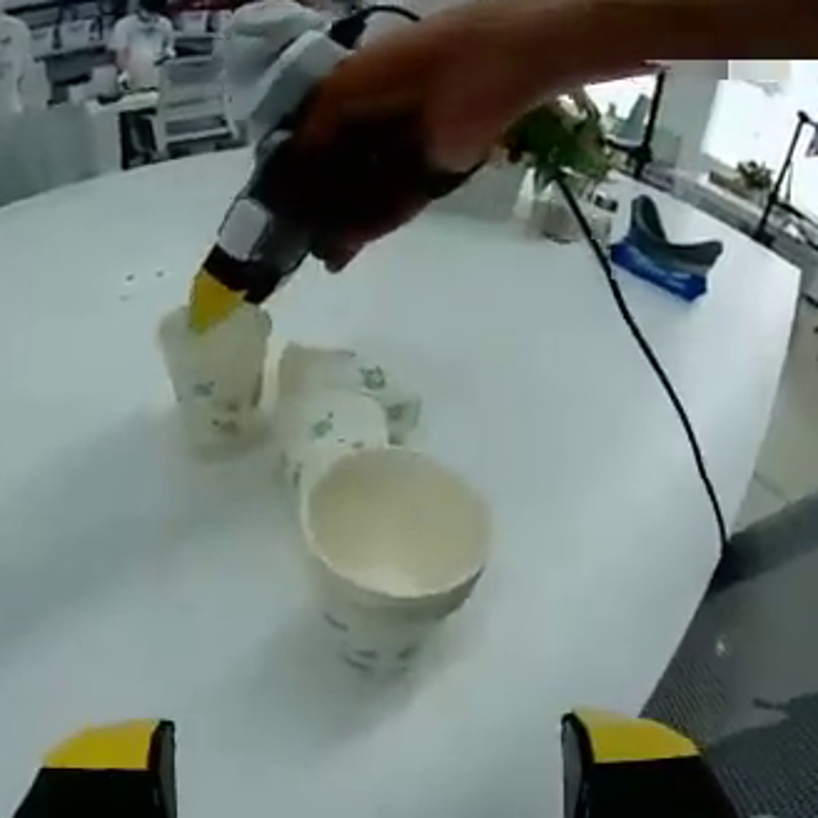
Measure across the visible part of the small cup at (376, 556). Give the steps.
Real size: about 7.8 cm
Edge pixels: (323, 618), (451, 471)
Size in the image = sqrt((451 - 323)^2 + (618 - 471)^2) = 195 px
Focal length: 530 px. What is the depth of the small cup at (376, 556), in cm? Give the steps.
Distance from the camera = focal length * real size / size in the image = 530 * 7.8 / 195 = 21.2 cm
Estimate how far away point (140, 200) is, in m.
0.74
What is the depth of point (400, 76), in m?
0.18
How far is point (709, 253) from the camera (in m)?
0.63
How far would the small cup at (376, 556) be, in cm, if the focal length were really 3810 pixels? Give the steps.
Distance from the camera = focal length * real size / size in the image = 3810 * 7.8 / 195 = 152.4 cm
